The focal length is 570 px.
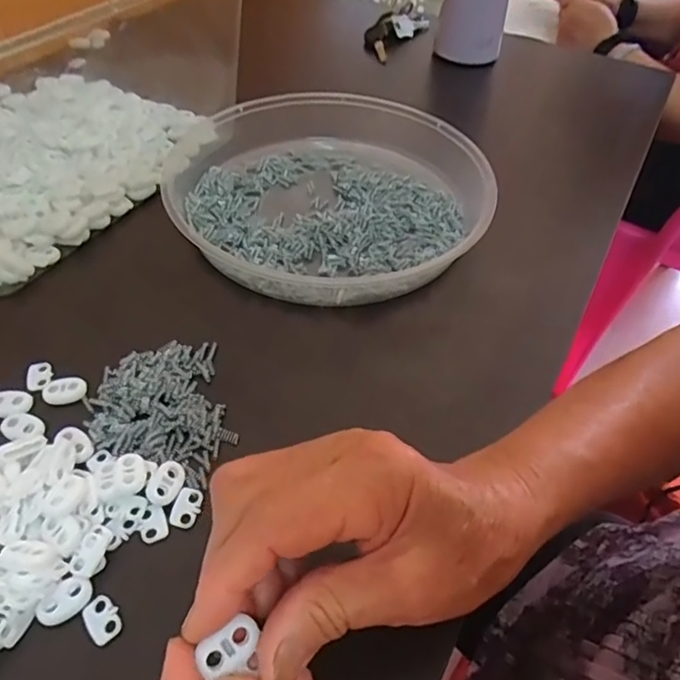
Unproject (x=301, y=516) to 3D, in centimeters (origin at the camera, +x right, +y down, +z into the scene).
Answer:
(-1.2, 5.5, 17.6)

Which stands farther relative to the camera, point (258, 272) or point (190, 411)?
point (258, 272)

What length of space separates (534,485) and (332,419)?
0.128 m

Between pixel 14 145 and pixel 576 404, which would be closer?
pixel 576 404

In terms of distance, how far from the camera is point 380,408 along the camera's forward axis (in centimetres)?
32.8

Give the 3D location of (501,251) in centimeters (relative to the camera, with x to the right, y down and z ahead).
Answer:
(11.9, -6.5, 41.8)

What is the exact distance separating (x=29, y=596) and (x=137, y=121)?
1.311 ft

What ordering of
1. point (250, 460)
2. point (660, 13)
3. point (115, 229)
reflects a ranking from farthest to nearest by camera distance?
point (660, 13) > point (115, 229) > point (250, 460)

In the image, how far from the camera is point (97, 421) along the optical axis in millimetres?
303

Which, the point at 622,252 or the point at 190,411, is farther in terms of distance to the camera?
the point at 622,252

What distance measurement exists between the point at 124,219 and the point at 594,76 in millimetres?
609

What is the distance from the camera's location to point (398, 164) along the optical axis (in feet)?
1.598

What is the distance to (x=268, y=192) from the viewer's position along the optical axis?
0.453m

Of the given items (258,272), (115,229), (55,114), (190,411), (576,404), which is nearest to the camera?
(576,404)

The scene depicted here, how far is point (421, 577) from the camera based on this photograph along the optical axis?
0.593 feet

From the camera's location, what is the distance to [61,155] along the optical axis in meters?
0.449

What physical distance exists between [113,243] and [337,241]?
6.47 inches

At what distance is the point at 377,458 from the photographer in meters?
0.181

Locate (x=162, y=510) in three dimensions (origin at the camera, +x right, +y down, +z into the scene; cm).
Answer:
(-8.6, 8.2, 27.4)

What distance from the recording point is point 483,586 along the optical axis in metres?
0.194

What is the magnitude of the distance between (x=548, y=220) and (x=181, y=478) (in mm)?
845

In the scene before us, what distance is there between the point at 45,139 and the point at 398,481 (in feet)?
1.426

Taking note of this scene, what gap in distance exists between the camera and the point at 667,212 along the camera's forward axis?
35.91 inches
